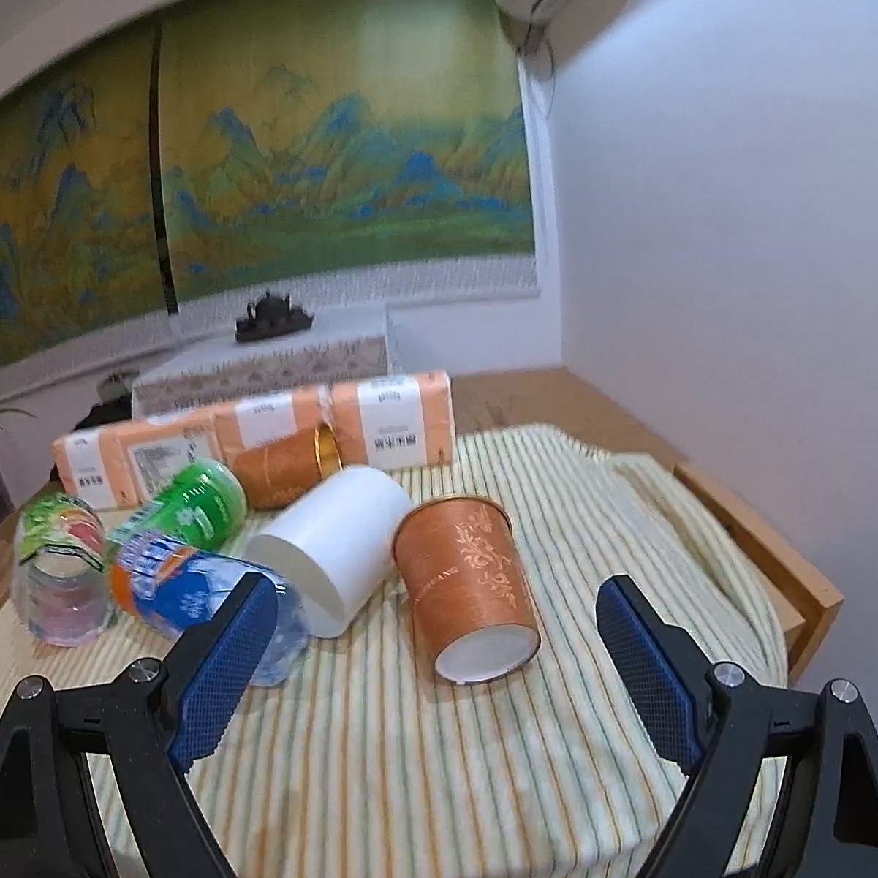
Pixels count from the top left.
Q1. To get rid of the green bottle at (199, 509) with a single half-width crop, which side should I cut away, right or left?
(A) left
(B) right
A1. A

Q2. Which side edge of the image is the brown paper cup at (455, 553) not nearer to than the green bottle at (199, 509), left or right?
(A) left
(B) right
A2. A

